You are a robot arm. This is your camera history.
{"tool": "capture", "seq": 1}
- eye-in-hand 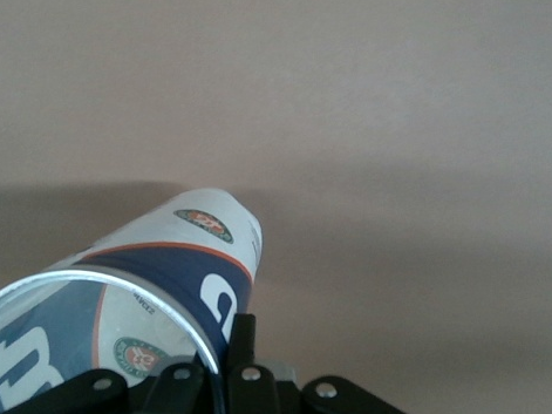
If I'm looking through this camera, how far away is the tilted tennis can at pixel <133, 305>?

7.6 inches.

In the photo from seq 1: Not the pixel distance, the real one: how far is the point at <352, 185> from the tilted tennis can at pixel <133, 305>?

10.0 inches or so.

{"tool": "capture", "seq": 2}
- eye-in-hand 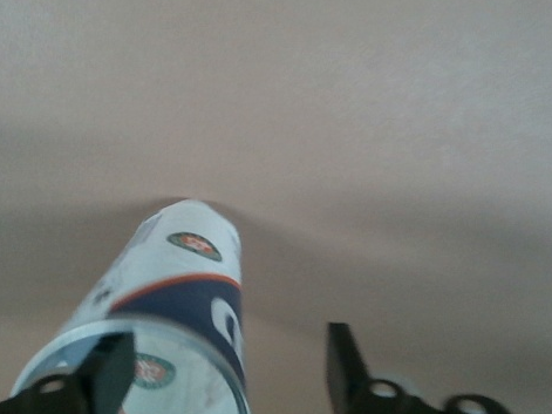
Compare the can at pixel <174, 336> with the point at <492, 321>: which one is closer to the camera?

I'd say the can at pixel <174, 336>.

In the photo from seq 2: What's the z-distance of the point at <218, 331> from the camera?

Close to 6.2 inches.

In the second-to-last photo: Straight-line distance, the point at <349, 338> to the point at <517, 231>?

About 8.0 inches, straight-line.

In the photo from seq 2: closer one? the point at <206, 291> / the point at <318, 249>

Going with the point at <206, 291>.

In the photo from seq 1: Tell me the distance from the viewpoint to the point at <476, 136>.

Around 16.9 inches.

